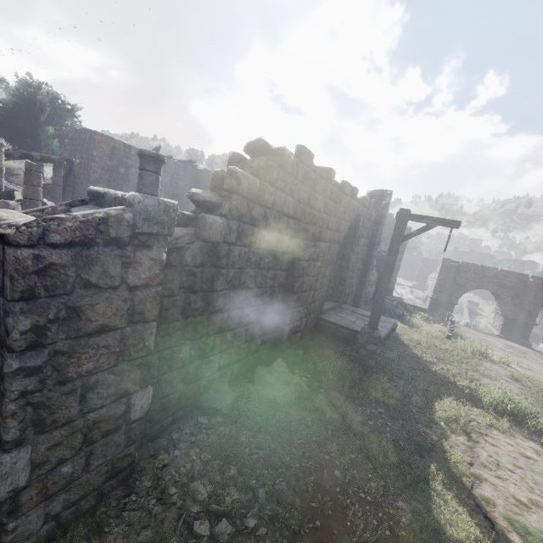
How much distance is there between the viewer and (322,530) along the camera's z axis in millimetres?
3428

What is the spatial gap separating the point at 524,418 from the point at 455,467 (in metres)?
3.47

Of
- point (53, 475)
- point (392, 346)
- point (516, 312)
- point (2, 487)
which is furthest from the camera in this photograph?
point (516, 312)

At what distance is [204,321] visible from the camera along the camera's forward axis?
4.58 metres

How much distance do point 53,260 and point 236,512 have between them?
3.59 m

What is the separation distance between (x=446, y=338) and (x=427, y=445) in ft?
34.5

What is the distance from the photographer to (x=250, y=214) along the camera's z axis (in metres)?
4.90

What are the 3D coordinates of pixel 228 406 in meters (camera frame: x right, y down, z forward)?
(-0.79, 2.51, 5.03)

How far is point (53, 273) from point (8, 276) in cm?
27

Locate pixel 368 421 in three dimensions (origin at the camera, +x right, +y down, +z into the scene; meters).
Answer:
(2.05, 3.16, 5.73)

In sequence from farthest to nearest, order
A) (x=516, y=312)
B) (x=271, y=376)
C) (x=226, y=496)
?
(x=516, y=312) → (x=271, y=376) → (x=226, y=496)

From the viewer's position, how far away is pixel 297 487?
12.9 ft

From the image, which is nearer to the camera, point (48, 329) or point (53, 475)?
point (48, 329)

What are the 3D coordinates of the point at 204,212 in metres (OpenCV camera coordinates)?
(-1.11, -0.97, 4.48)

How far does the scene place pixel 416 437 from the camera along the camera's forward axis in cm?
527

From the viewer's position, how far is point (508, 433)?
6.01 metres

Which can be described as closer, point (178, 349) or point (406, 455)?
point (178, 349)

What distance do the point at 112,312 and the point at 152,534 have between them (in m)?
2.54

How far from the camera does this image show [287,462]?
4266 mm

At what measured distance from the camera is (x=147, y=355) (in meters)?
3.27

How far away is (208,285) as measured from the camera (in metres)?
4.43

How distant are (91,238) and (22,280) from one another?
0.59 metres

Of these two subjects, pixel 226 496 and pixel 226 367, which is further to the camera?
pixel 226 367
